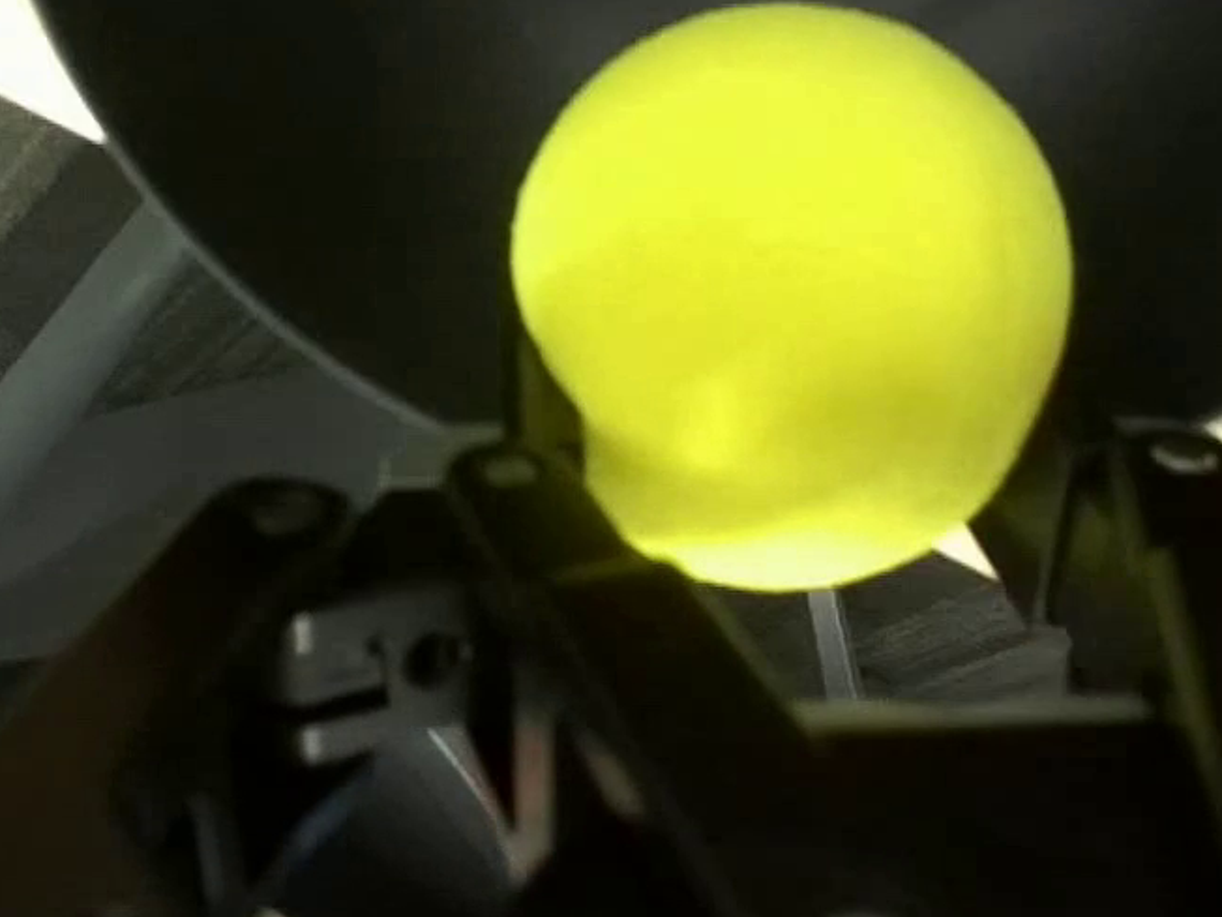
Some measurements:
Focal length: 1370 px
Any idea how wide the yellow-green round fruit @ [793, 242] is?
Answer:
5.6 centimeters
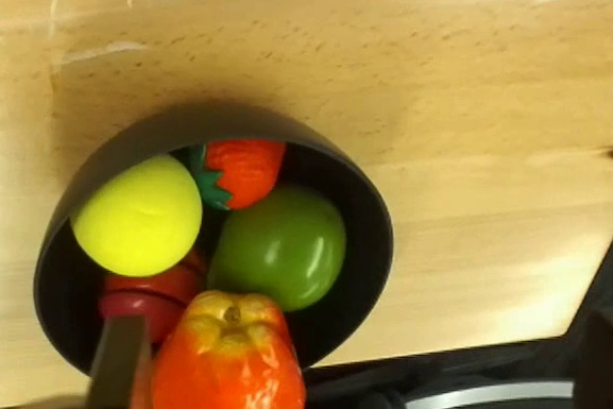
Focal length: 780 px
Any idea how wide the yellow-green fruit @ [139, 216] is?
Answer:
5.7 centimeters
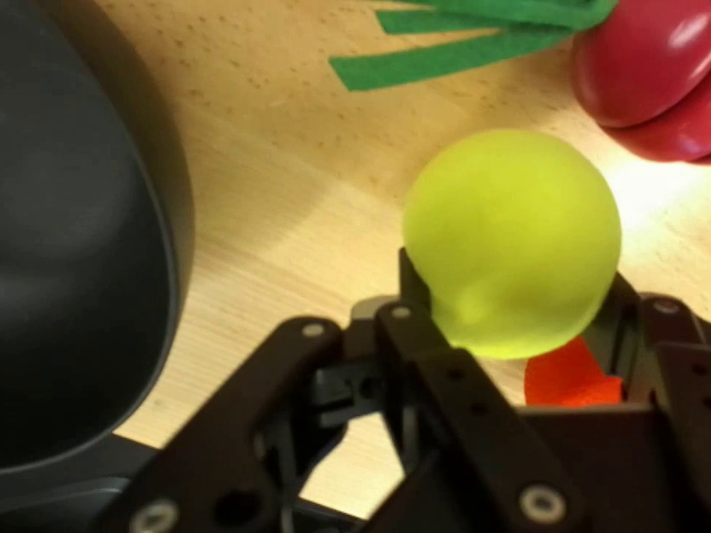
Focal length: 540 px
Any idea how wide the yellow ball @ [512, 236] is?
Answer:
5.4 centimeters
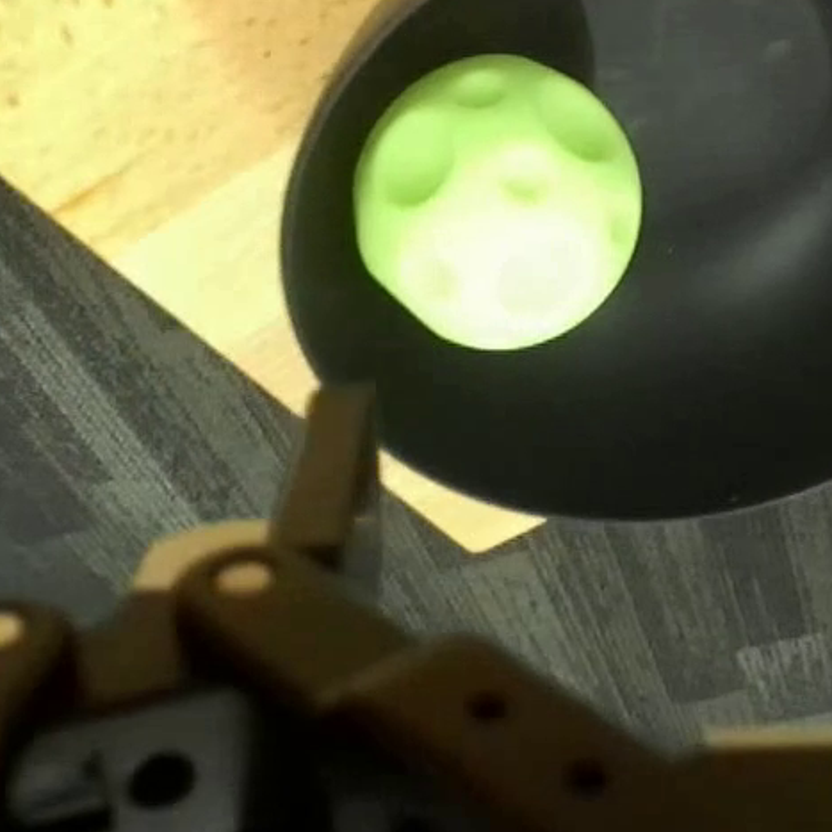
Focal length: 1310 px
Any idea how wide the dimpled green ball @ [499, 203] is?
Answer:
6.1 centimeters
